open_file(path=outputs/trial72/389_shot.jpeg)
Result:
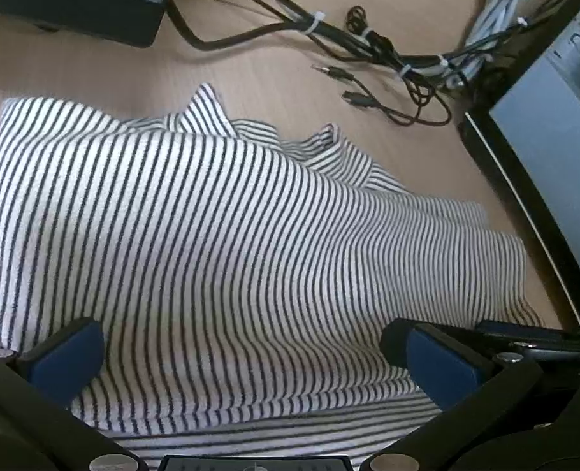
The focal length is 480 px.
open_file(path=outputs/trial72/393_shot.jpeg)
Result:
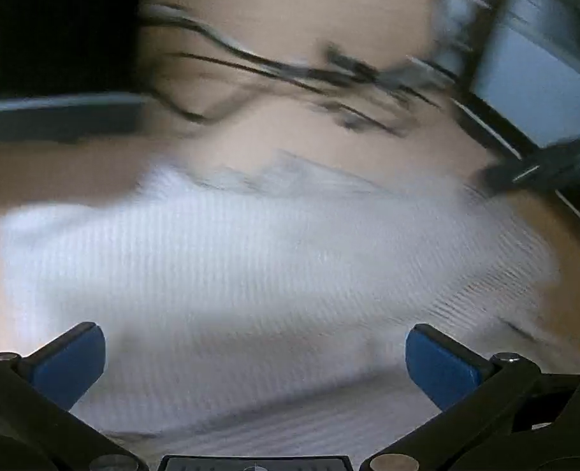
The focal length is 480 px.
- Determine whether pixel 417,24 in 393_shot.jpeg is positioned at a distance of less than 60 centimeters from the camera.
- yes
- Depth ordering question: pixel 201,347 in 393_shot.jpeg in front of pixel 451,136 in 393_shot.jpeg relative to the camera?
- yes
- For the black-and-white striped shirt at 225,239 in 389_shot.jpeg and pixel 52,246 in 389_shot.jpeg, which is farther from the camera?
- It would be the black-and-white striped shirt at 225,239 in 389_shot.jpeg.
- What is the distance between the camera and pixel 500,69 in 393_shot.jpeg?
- 42.1 centimeters from the camera.
